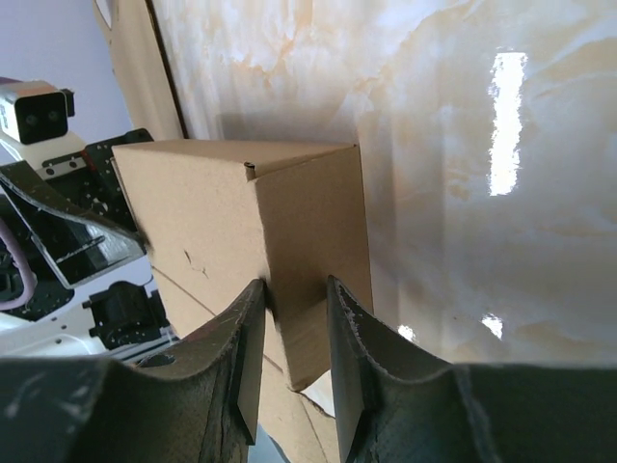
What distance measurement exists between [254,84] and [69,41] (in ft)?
2.202

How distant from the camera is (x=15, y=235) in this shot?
0.336 m

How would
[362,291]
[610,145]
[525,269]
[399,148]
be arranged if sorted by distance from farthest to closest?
[362,291]
[399,148]
[525,269]
[610,145]

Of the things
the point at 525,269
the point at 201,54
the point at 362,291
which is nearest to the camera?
the point at 525,269

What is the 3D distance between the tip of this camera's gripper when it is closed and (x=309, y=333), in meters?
0.020

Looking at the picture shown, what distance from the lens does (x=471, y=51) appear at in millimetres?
97

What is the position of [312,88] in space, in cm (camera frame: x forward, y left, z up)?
(16.4, -0.2, 6.4)

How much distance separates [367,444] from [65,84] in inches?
32.99

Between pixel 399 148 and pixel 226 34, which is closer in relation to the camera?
pixel 399 148

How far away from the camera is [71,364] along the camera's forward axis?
3.4cm

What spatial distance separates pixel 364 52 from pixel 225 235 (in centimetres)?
8.6

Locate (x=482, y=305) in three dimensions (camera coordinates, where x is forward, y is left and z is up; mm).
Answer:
(119, -55, -22)

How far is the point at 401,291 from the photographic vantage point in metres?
0.154

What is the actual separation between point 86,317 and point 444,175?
0.552 metres

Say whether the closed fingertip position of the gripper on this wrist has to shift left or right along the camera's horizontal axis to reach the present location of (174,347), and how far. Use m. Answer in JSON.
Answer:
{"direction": "left", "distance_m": 0.026}

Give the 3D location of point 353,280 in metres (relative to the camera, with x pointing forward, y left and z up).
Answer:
(0.162, -0.019, -0.019)

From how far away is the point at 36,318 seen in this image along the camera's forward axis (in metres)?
0.414

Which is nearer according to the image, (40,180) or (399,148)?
(399,148)

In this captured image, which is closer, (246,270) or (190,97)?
(246,270)

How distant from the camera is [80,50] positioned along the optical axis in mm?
689

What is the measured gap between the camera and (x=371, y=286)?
0.171 meters

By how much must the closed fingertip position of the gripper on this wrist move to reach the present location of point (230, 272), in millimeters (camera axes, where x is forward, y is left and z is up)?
(13, 29, 4)

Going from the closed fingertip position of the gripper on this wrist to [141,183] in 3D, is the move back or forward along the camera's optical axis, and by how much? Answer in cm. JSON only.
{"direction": "forward", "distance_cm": 7.7}

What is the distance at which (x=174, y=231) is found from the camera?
0.206 meters

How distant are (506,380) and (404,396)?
0.015 metres

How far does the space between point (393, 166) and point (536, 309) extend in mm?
64

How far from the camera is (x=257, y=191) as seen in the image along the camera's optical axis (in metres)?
0.122
